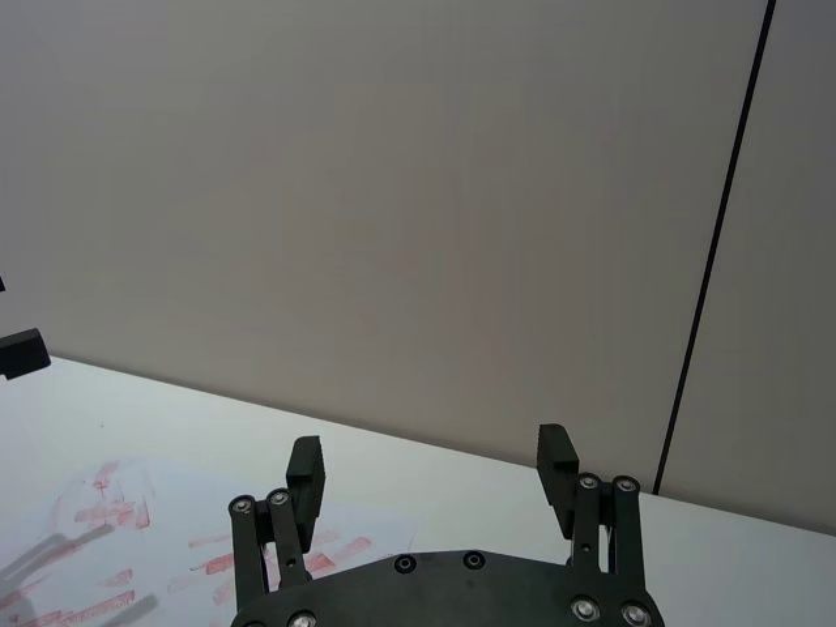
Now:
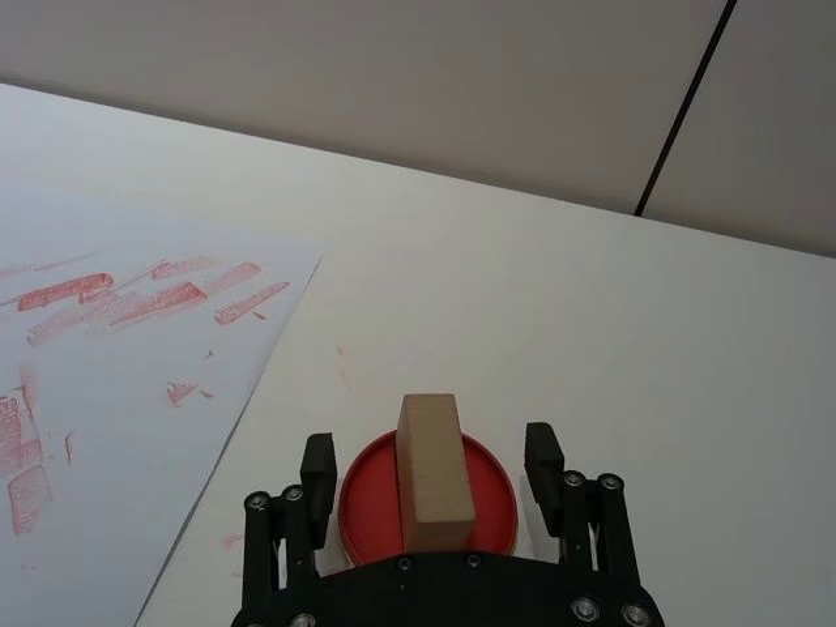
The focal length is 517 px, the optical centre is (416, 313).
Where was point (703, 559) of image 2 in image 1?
out of view
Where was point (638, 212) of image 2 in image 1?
[655, 490]
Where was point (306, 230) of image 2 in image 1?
[401, 508]
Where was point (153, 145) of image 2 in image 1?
[287, 436]
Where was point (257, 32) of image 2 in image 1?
[371, 364]
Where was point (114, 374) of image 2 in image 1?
out of view
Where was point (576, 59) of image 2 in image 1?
[591, 390]
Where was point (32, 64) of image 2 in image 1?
[207, 374]
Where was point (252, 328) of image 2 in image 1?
hidden
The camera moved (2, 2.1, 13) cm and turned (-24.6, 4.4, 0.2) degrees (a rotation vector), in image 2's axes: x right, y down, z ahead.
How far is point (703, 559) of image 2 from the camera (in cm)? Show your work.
In image 1: out of view, so can't triangulate
Depth by eye ≈ 19.8 cm
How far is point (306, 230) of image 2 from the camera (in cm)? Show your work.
In image 1: (401, 508)
Lens distortion: small
With the camera's turn undone = (401, 508) rotated by (24.6, -4.4, -0.2) degrees = (363, 278)
Parallax in x = 363 - 306 = 57 px
Pixels from centre = 363 - 416 = -53 px
Depth = (focal length × move right - pixels from centre × move ahead) / parallax = (517 × 2 - (-53) × 13) / 57 = (1034 - (-689)) / 57 = 1723 / 57 = 30.2 cm
